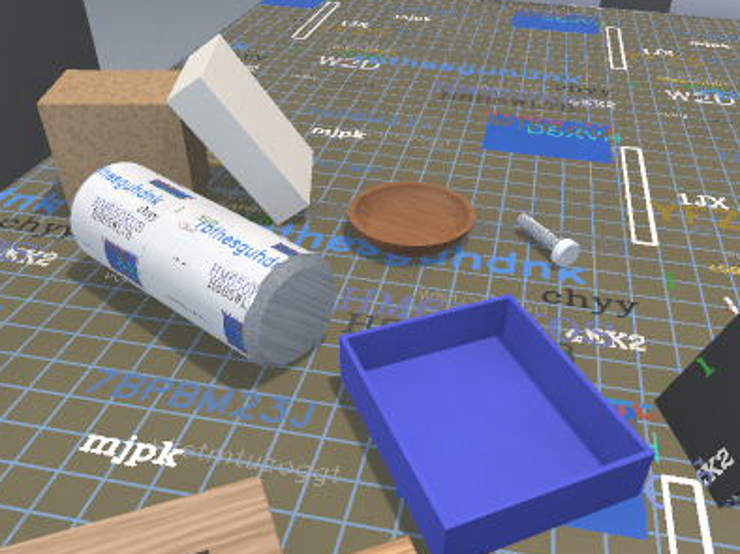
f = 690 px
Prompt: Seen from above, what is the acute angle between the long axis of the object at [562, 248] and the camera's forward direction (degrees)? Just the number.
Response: 26

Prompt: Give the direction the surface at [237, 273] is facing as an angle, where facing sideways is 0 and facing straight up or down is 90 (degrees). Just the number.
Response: 55

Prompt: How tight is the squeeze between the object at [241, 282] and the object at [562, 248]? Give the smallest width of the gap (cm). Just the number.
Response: 12.7

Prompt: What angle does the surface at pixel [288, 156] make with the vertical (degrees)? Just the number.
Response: 34

